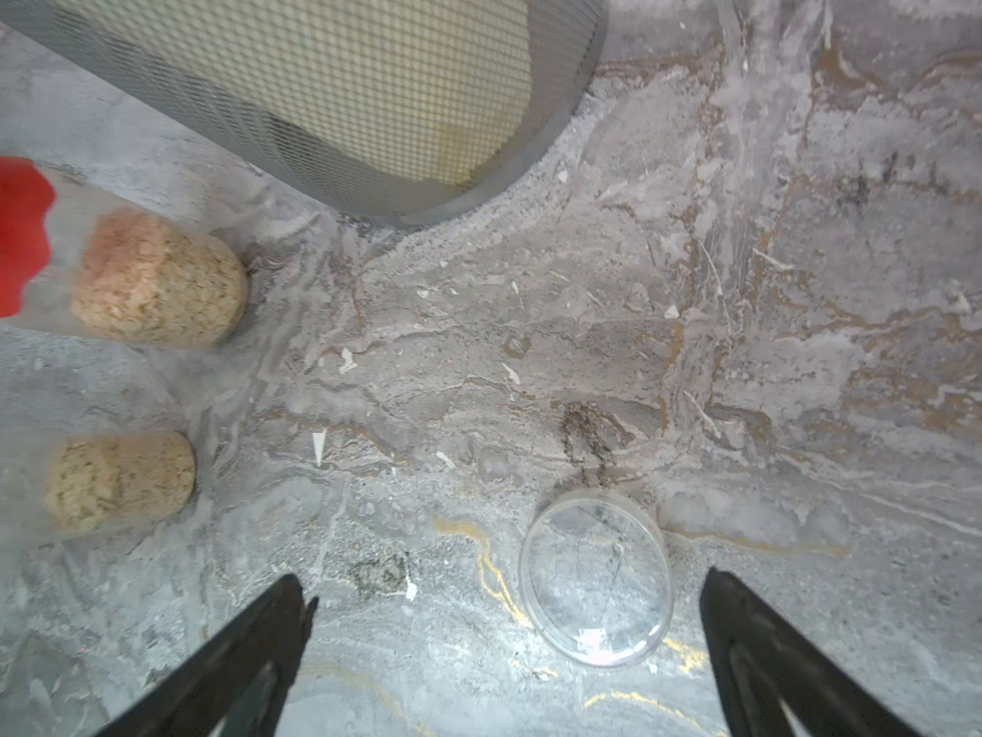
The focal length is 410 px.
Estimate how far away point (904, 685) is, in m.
0.152
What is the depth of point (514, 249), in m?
0.221
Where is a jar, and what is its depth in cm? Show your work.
Pixel: (61, 259)
Opposite edges: (62, 334), (103, 191)
Span in pixels = √((103 - 62)² + (334 - 191)²) = 149 px
Actual span ≈ 7.0 cm
Distance = focal length · actual span / span in pixels = 410 · 7.0 / 149 = 19.3 cm
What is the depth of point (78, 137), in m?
0.368
